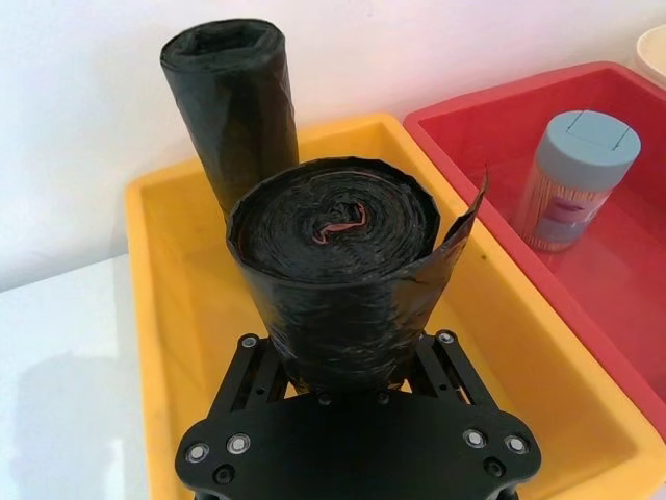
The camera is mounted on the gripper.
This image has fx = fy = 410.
Distance of the spot at pixel [401, 458] from the lens (millimetres)?
=> 100 mm
How far away does the slimmer roll at [233, 103] sit from the point where this was shot (millimetres)?
=> 155 mm
Do you think the spot at pixel [282, 59] or the spot at pixel [188, 231] is closer to the camera?
=> The spot at pixel [282, 59]
Tell which is farther away: the spot at pixel [609, 446] or the spot at pixel [524, 157].
=> The spot at pixel [524, 157]
Which is the far one, the spot at pixel [241, 133] or the spot at pixel [329, 388]?
=> The spot at pixel [241, 133]
